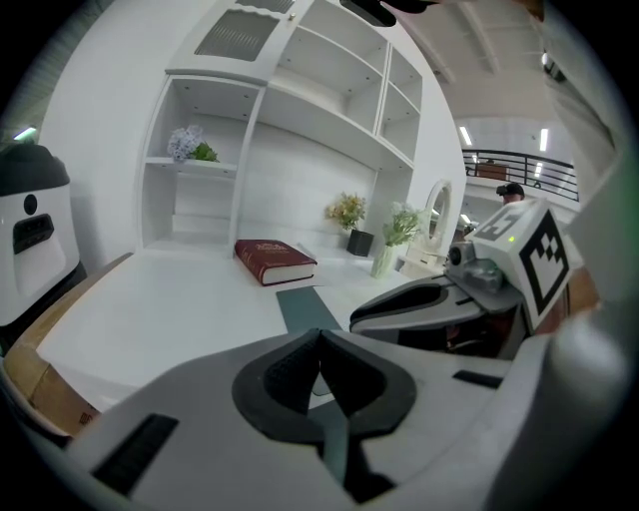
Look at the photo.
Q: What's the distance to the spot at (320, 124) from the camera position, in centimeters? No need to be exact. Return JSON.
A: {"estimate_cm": 45}
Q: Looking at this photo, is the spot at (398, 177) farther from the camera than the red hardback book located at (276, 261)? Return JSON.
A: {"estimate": true}
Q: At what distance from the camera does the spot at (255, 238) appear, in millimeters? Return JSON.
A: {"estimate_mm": 633}
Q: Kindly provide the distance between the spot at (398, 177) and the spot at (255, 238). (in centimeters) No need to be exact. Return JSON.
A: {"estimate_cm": 77}
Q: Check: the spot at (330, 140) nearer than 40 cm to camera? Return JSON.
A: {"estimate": false}
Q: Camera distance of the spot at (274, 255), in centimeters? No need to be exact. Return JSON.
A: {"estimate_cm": 39}
